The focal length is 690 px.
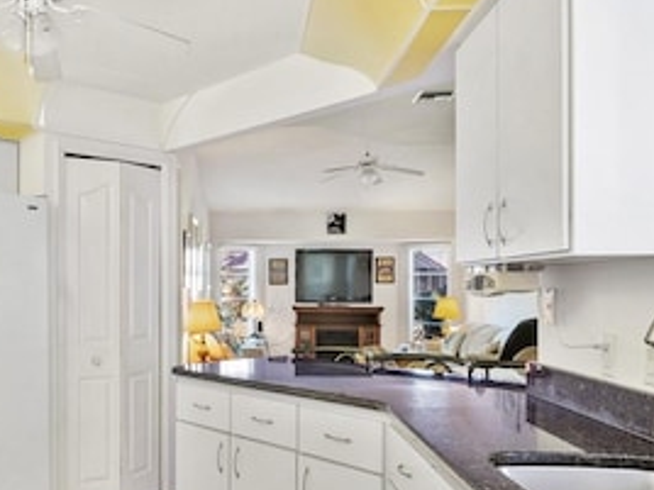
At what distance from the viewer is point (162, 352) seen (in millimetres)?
4130

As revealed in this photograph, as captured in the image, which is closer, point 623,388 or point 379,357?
point 623,388

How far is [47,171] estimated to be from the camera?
3583mm

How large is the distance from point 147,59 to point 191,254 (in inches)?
169

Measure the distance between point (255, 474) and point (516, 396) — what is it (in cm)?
103

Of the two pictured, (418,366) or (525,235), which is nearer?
(525,235)

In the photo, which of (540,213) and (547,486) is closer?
(547,486)

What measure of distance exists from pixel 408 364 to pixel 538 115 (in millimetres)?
1922

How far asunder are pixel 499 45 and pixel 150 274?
2492mm

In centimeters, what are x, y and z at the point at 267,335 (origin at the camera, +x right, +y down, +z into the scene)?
(-93, 134, 1013)

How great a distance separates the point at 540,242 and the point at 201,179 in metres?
6.56

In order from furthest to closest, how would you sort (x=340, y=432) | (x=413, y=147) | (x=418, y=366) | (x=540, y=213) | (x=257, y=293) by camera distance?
(x=257, y=293) → (x=413, y=147) → (x=418, y=366) → (x=340, y=432) → (x=540, y=213)

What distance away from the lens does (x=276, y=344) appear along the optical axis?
33.8 feet

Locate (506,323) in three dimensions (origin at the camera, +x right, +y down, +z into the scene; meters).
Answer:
(2.14, 1.00, 9.18)

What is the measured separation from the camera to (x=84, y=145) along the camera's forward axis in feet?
12.4

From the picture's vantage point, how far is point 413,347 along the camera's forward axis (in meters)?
8.21

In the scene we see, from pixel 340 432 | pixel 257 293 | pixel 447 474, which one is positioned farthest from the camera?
pixel 257 293

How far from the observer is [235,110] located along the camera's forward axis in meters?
3.87

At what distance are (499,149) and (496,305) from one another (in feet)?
24.2

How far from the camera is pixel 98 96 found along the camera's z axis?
151 inches

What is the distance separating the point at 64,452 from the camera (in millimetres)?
3569

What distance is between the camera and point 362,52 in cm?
316

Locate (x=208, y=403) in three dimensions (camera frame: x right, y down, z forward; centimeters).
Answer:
(-53, 70, 298)
